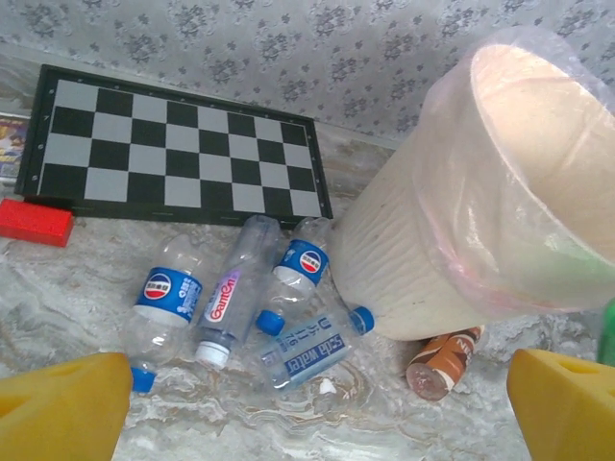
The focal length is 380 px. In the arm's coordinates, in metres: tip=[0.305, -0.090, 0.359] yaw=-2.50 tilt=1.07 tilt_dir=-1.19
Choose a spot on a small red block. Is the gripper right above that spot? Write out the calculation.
Small red block: pixel (24, 221)
Going straight down, the gripper lands at: (165, 441)
Error right in the picture: about -0.174 m
Error up in the picture: about 0.183 m
Picture right, in the arm's axes = (cos(yaw), sin(yaw)) = (cos(-2.50), sin(-2.50)) = (-0.801, -0.598)
Picture up, in the arm's axes = (-sin(yaw), cos(yaw)) = (0.598, -0.801)
Move = error right * picture right + error up * picture up = -0.174 * (-0.801, -0.598) + 0.183 * (0.598, -0.801) = (0.249, -0.043) m
New position = tip + move = (0.305, -0.090) + (0.249, -0.043) = (0.554, -0.133) m
Length of the move = sqrt(0.249^2 + (-0.043)^2) = 0.253 m
Lined up (within 0.02 m)? 0.253 >= 0.02, so no
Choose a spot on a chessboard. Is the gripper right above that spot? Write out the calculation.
Chessboard: pixel (118, 148)
Going straight down, the gripper lands at: (165, 441)
Error right in the picture: about -0.116 m
Error up in the picture: about 0.291 m
Picture right, in the arm's axes = (cos(yaw), sin(yaw)) = (cos(-2.50), sin(-2.50)) = (-0.801, -0.598)
Picture up, in the arm's axes = (-sin(yaw), cos(yaw)) = (0.598, -0.801)
Move = error right * picture right + error up * picture up = -0.116 * (-0.801, -0.598) + 0.291 * (0.598, -0.801) = (0.267, -0.164) m
New position = tip + move = (0.305, -0.090) + (0.267, -0.164) = (0.572, -0.254) m
Length of the move = sqrt(0.267^2 + (-0.164)^2) = 0.313 m
Lined up (within 0.02 m)? 0.313 >= 0.02, so no
